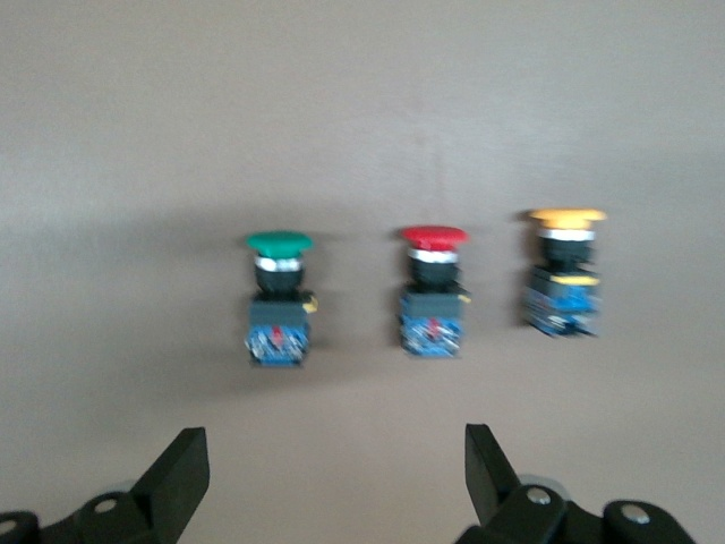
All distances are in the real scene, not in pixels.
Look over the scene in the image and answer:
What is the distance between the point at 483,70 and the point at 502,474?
23.4cm

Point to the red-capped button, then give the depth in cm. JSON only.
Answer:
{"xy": [433, 292], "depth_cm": 26.3}

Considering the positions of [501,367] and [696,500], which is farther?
[696,500]

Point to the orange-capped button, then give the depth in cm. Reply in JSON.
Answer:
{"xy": [564, 272], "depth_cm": 26.2}

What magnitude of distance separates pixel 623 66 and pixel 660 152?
0.061 metres

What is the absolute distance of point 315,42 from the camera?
25.5 cm

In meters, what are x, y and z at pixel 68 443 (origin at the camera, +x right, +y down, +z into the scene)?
(-0.197, 0.113, 0.288)

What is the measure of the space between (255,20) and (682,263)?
0.318m

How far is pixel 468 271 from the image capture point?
288 millimetres

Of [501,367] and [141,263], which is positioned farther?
[501,367]

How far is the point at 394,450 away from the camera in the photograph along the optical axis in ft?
1.010

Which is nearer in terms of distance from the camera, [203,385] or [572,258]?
[572,258]

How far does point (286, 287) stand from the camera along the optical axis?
10.11 inches

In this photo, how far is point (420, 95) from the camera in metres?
0.265

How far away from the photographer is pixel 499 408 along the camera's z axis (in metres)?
0.308

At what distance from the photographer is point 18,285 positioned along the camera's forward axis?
0.876 ft

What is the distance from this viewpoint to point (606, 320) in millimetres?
302

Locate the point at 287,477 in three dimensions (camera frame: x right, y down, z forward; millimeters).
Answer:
(-55, 143, 305)

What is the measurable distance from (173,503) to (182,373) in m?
0.176
